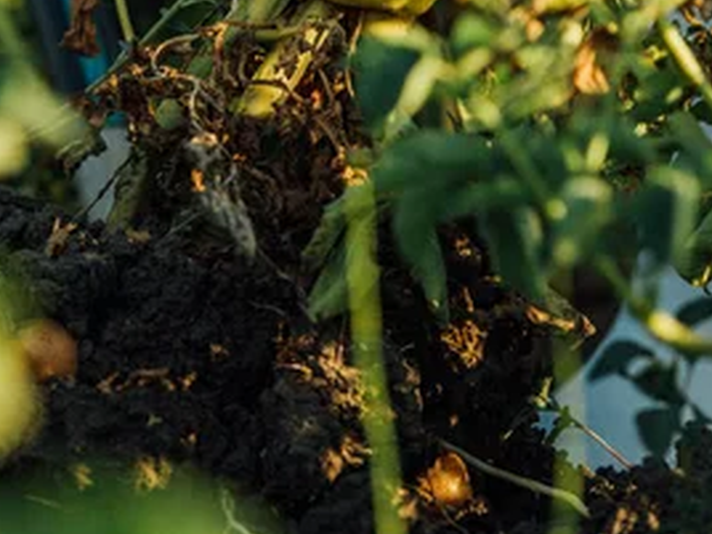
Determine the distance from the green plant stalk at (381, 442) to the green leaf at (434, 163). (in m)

The distance from the green plant stalk at (381, 442) to the green leaf at (434, 163) is 0.148 meters.

